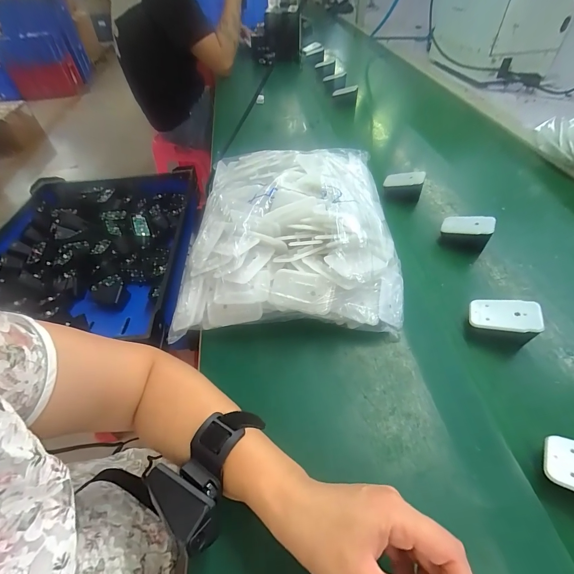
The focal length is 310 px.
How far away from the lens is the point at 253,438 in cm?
25.1

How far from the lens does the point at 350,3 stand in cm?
118.3

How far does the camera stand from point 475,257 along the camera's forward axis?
1.474 ft

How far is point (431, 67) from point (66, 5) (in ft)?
7.67

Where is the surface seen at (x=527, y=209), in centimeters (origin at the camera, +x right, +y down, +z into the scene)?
(41.8, -13.4, 53.3)

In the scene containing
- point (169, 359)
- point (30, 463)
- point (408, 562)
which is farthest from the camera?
point (169, 359)

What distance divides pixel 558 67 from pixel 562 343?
2.653ft

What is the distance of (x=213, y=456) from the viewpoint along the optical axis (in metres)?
0.24

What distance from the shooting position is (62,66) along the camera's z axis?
1.98 m

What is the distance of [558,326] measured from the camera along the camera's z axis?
0.37m

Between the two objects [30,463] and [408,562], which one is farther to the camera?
[408,562]

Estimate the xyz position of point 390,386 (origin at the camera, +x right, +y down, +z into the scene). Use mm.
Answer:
(111, 108, 331)

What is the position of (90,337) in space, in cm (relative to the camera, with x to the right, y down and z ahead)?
(-17.1, 4.4, 26.8)

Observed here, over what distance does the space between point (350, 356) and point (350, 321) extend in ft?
0.14

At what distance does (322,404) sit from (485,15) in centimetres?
110.1

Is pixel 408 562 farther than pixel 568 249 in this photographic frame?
No

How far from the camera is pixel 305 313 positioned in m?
0.36

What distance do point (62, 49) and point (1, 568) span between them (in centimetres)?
268.8

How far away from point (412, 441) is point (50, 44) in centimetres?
275.9

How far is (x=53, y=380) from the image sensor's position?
8.42 inches

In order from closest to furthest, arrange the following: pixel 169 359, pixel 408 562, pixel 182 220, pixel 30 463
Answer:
pixel 30 463 < pixel 408 562 < pixel 169 359 < pixel 182 220

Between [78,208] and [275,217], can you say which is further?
[78,208]

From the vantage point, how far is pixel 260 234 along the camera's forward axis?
1.238 feet
